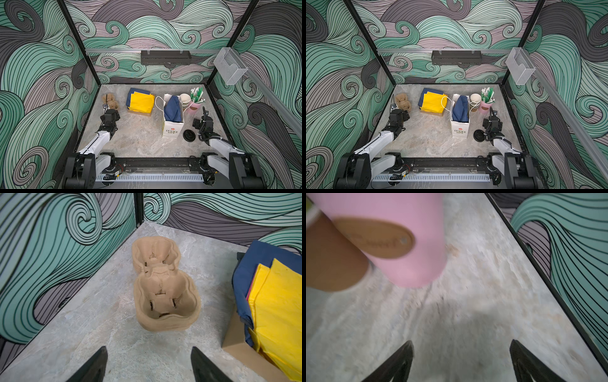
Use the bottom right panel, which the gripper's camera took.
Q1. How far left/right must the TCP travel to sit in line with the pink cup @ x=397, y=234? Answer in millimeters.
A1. Approximately 50 millimeters left.

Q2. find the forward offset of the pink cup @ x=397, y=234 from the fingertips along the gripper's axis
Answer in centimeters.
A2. I'd say 3.3 centimeters.

